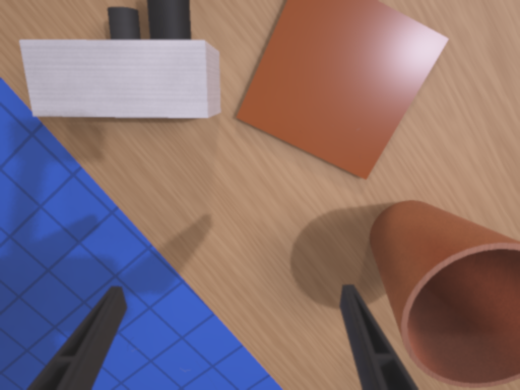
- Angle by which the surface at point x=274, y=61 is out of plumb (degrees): 90 degrees
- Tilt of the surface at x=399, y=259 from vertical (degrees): 7 degrees
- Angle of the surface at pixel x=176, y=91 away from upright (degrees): 90 degrees
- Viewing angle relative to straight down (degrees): 17 degrees
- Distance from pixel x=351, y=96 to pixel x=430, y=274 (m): 0.125 m
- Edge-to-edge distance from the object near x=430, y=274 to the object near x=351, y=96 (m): 0.030 m
